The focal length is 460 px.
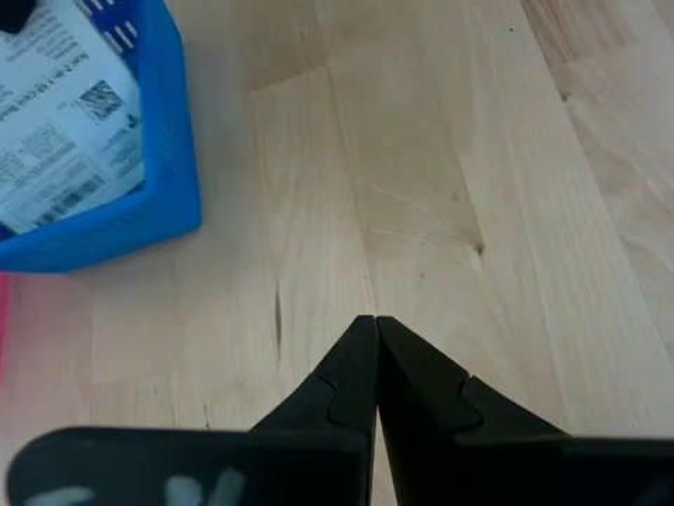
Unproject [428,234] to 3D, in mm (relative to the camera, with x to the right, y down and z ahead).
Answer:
(39, -8, 194)

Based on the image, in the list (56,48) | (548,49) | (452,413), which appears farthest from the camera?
(548,49)

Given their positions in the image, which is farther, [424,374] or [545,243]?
[545,243]

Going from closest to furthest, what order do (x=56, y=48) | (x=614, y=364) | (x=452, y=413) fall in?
(x=452, y=413)
(x=614, y=364)
(x=56, y=48)

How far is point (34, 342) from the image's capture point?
0.225 metres

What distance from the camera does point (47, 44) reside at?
0.183 metres

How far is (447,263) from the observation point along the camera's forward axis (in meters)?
0.188

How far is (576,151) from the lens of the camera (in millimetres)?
191

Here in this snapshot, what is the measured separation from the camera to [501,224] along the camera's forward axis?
18.8cm

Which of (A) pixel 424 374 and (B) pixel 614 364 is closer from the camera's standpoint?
(A) pixel 424 374

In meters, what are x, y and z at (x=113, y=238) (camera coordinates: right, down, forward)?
(-0.102, -0.007, 0.202)

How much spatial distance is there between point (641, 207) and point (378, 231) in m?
0.101

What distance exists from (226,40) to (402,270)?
17.1 cm

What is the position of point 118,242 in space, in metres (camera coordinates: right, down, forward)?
(-0.103, -0.005, 0.210)

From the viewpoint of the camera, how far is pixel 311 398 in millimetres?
66

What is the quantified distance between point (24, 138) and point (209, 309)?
0.366 feet

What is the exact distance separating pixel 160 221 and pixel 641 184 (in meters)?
0.199

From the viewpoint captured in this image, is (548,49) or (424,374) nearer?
(424,374)

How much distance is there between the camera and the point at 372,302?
0.624 ft

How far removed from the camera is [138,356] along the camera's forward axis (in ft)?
0.683

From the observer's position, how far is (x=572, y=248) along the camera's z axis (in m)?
0.179

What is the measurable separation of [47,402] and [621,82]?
299 millimetres
